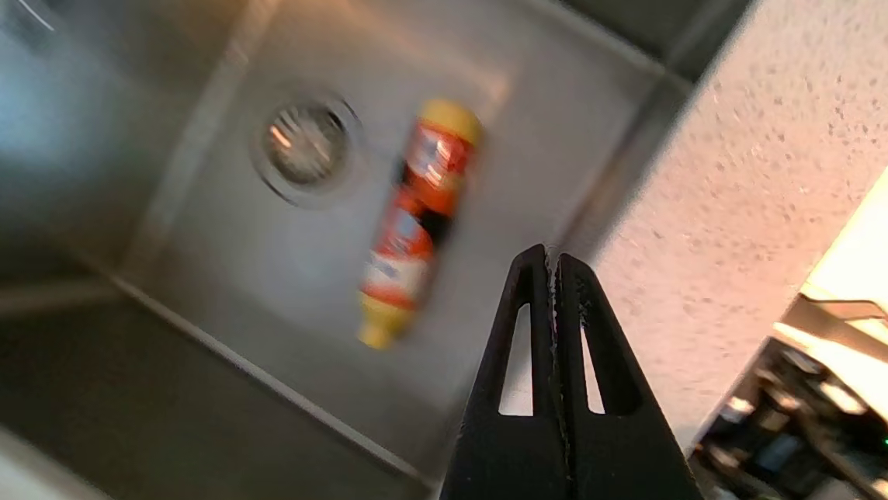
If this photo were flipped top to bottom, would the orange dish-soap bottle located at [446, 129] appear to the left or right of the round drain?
right
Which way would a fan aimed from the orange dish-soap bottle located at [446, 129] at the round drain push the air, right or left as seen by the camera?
left
